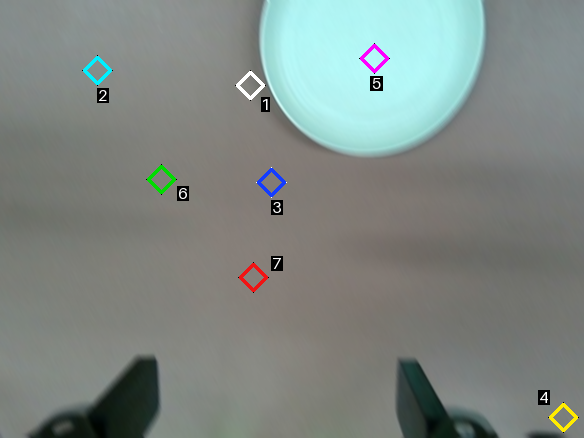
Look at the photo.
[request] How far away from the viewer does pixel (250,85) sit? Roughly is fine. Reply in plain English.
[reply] Around 45 cm.
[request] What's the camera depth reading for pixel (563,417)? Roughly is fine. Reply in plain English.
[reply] 58 cm.
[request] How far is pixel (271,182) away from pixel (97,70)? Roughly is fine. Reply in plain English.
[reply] It's about 23 cm.
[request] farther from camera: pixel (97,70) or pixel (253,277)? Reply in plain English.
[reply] Pixel (253,277), by depth.
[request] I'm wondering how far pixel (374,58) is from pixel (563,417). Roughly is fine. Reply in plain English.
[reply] Around 59 cm.
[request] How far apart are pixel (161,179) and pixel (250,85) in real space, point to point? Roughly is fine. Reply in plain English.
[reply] About 16 cm apart.
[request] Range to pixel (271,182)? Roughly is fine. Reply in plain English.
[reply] About 49 cm.
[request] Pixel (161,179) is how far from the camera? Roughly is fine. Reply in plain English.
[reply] 50 cm.
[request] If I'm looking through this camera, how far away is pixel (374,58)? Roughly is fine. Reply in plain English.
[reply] Estimated at 43 cm.
